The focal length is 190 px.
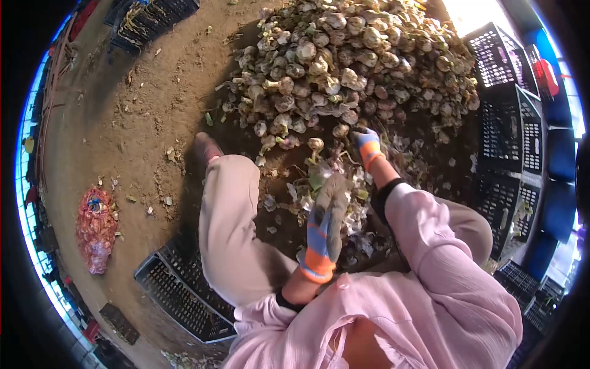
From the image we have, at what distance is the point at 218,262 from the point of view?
25.7cm

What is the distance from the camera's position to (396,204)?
323mm

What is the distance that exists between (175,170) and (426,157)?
983mm

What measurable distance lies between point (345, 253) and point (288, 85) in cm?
61.0

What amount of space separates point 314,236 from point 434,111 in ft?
2.088

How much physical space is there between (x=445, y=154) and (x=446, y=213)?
498mm

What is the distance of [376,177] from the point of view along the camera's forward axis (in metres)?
0.388

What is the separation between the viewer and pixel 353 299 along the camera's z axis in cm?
18.8

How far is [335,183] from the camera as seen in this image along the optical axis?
0.289 m

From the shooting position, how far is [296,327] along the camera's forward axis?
20.0 cm

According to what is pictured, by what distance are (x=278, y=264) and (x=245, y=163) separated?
12.37 inches

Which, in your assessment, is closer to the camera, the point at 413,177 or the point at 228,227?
the point at 228,227

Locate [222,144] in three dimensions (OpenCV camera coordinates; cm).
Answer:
(-28.2, -13.3, 60.8)

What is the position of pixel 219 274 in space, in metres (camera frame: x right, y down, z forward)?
(-0.133, 0.145, 0.252)

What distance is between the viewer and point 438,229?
0.245m

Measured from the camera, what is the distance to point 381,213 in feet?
1.263

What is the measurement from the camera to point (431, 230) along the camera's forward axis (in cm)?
24.5

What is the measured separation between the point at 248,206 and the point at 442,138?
0.701 meters

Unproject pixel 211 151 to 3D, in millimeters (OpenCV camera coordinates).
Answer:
(-290, -98, 537)
